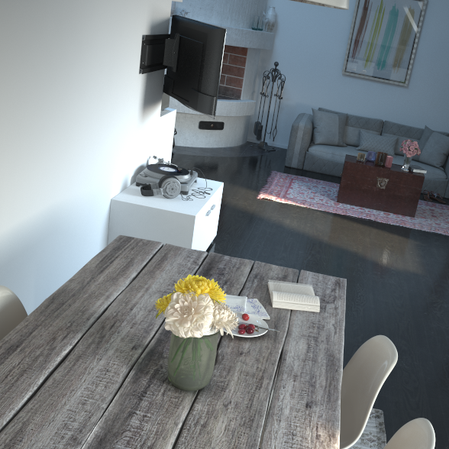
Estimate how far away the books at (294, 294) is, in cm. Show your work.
Edges: (269, 293), (319, 299)
Physical size ≈ 21.8 cm
Apparent size = √((319 - 269)² + (299 - 293)²) = 50 px
Focal length ≈ 680 px
Depth = focal length × physical size / apparent size = 680 × 21.8 / 50 = 296.5 cm
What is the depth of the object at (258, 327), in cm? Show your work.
Edges: (238, 329), (277, 330)
Physical size ≈ 14.7 cm
Apparent size = √((277 - 238)² + (330 - 329)²) = 39 px
Depth = focal length × physical size / apparent size = 680 × 14.7 / 39 = 256.3 cm
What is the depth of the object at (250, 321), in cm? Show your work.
Edges: (227, 330), (267, 329)
Physical size ≈ 15.5 cm
Apparent size = √((267 - 227)² + (330 - 329)²) = 40 px
Depth = focal length × physical size / apparent size = 680 × 15.5 / 40 = 263.5 cm
